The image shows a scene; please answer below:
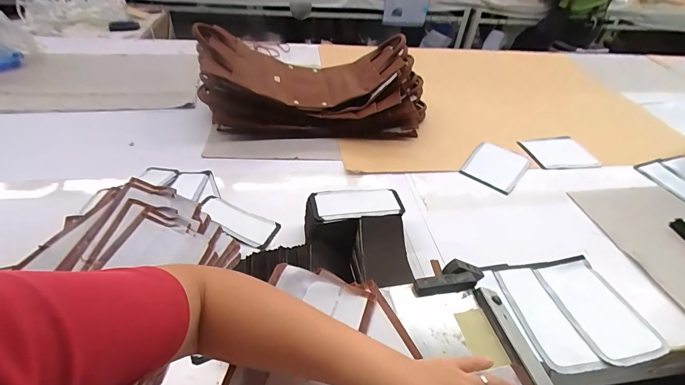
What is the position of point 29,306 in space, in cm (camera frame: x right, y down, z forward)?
(-16.7, 6.1, 17.9)

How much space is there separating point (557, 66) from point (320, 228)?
1156 millimetres

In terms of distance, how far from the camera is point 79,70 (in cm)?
109.9

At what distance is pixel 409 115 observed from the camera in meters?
0.882

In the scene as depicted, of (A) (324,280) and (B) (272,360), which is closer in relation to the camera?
(B) (272,360)

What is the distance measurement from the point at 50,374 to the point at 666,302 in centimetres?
84.2

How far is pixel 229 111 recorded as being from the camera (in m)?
0.897

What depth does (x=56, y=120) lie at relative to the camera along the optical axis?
0.875 metres

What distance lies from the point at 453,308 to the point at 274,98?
706 mm

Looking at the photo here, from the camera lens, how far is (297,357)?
0.967 feet

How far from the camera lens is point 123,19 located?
4.795 ft

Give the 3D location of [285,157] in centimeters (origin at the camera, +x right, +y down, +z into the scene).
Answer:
(-14.3, -8.8, 84.7)

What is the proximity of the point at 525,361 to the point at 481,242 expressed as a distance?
305mm

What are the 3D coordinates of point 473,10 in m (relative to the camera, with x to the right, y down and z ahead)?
(0.834, -1.160, 2.136)

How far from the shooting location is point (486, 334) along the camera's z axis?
0.398 meters

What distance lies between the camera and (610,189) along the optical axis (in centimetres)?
82.0

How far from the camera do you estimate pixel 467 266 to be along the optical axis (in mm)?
451

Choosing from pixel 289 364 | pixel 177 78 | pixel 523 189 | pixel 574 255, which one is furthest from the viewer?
pixel 177 78

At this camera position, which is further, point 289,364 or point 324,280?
point 324,280

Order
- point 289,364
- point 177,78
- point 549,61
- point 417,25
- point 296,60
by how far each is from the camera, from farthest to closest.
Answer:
1. point 417,25
2. point 296,60
3. point 549,61
4. point 177,78
5. point 289,364

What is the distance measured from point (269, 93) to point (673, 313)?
37.25 inches

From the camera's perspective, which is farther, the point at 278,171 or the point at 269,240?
the point at 278,171

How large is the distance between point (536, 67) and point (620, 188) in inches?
22.51
